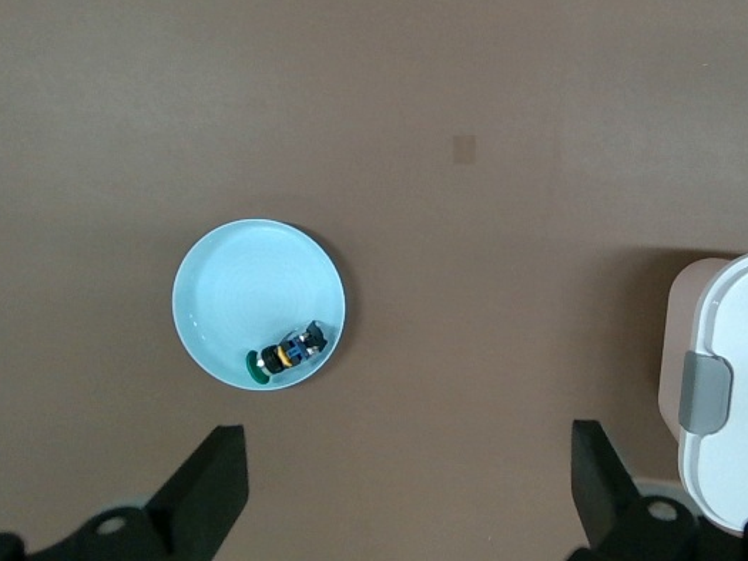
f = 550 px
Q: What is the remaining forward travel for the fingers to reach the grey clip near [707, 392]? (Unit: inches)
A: ~10.6in.
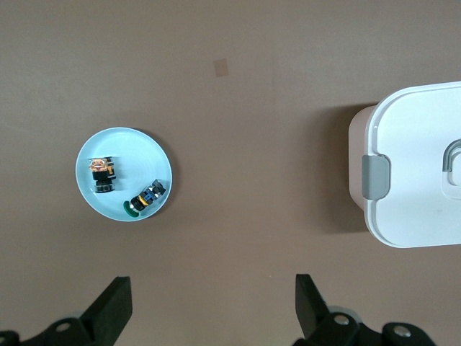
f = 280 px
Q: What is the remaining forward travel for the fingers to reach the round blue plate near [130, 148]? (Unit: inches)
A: ~15.0in.
